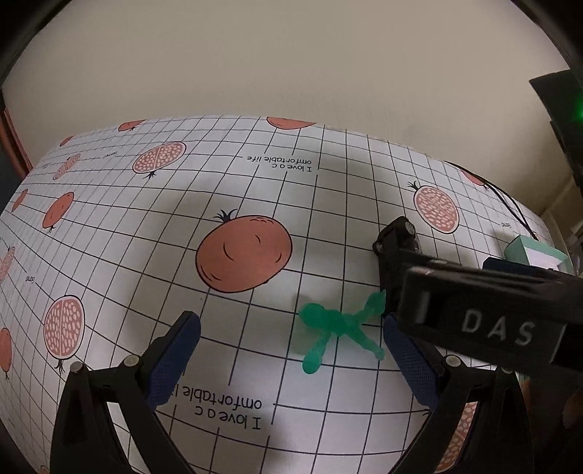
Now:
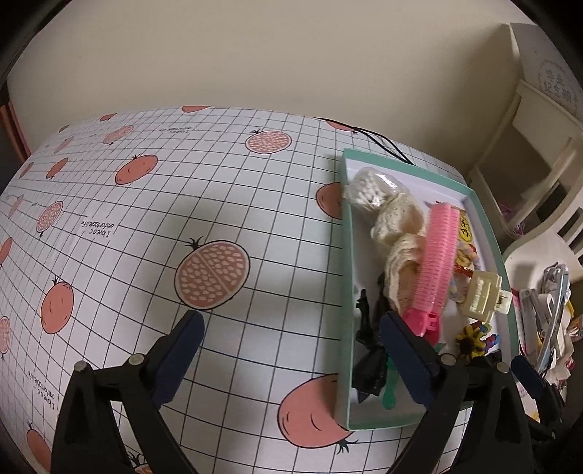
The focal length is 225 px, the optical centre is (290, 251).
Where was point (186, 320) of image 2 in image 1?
on the gripper
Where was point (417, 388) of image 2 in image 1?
on the gripper
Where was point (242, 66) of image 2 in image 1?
[351, 72]
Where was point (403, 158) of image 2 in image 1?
[523, 222]
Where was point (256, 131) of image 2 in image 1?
[414, 186]
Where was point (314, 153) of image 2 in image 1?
[481, 229]
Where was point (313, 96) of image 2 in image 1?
[433, 128]
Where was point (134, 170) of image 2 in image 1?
[243, 255]
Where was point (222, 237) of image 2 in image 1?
hidden
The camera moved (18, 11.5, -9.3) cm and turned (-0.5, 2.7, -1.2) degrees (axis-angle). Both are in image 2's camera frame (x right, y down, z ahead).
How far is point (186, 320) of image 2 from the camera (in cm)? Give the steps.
Same point in image 1: it moves with the camera, so can't triangulate
Depth ≈ 9.3 cm
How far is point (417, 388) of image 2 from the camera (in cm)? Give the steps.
Same point in image 1: it moves with the camera, so can't triangulate
Depth ≈ 6.4 cm
